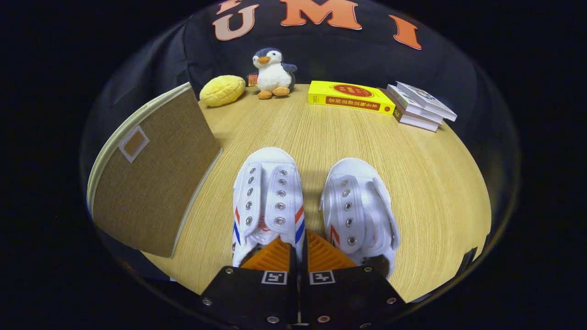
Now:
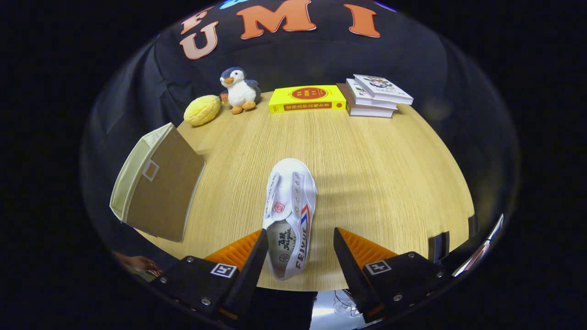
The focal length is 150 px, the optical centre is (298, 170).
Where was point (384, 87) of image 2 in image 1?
[430, 99]
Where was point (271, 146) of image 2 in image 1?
[315, 140]
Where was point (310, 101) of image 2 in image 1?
[357, 98]
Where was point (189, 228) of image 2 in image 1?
[180, 240]
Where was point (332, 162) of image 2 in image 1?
[394, 170]
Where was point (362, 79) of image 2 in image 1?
[409, 88]
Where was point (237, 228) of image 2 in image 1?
hidden
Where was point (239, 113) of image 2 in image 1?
[267, 99]
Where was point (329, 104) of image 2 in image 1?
[377, 106]
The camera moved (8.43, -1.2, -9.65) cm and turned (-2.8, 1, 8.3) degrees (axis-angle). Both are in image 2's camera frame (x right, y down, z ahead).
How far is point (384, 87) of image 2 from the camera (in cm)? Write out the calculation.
In image 1: (430, 99)
Lens distortion: too large to triangulate
Estimated depth ≈ 37.8 cm
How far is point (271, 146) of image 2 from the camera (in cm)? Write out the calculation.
In image 1: (315, 140)
Lens distortion: small
Without the rotation = (315, 140) rotated by (2.8, -1, -8.3) degrees = (307, 130)
Shift in x = 307 − 271 = 36 px
Pixels from centre = 307 − 298 = 9 px
Depth = (focal length × move right − pixels from centre × move ahead) ÷ shift = (150 × 8.43 − 9 × (-9.65)) ÷ 36 = (1264.5 − (-86.85)) ÷ 36 = 1351.35 ÷ 36 = 37.5 cm
